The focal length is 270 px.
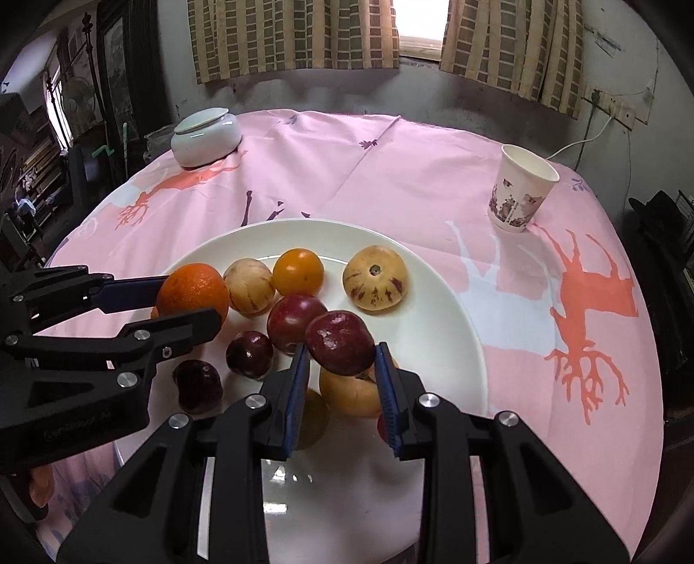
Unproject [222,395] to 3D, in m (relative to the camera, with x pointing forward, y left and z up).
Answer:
(0.157, 0.083, -0.076)

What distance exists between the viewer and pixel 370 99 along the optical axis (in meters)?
0.831

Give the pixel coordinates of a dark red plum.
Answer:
(339, 343)

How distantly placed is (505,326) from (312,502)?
0.186 metres

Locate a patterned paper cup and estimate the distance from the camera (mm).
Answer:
[521, 195], 218 mm

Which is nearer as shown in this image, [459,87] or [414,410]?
[414,410]

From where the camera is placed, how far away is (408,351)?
0.173m

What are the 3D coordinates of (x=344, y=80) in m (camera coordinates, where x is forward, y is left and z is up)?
(0.796, -0.004, 0.771)

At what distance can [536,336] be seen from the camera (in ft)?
0.564

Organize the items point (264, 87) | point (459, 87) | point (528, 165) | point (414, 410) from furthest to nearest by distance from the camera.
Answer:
point (264, 87) → point (459, 87) → point (528, 165) → point (414, 410)

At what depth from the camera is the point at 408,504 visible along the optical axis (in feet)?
0.344

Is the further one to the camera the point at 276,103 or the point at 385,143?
the point at 276,103

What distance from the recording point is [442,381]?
0.151m

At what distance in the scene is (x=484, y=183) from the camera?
0.314m

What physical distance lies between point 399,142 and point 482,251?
9.95 inches

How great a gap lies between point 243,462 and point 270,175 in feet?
1.163

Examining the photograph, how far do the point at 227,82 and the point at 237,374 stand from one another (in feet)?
4.447

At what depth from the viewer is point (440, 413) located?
0.226 feet

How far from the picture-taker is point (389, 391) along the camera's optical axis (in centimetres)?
8.5
